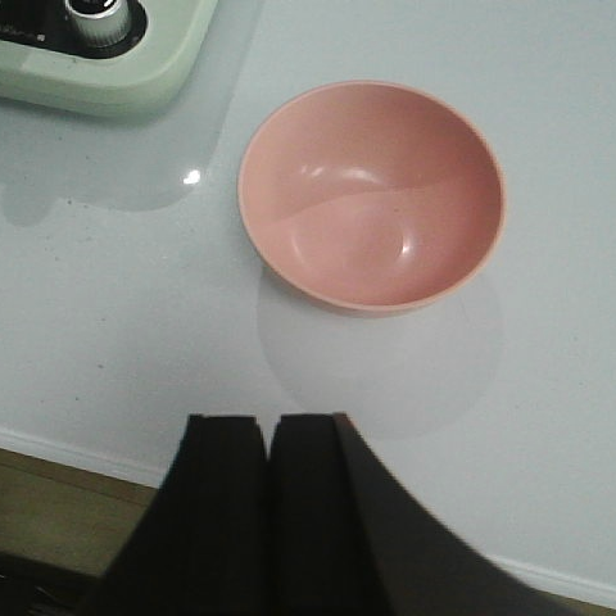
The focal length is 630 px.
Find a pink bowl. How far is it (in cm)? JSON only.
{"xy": [370, 189], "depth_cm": 37.3}
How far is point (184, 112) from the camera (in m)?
0.409
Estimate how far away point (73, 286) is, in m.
0.360
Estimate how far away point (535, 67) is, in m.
0.423
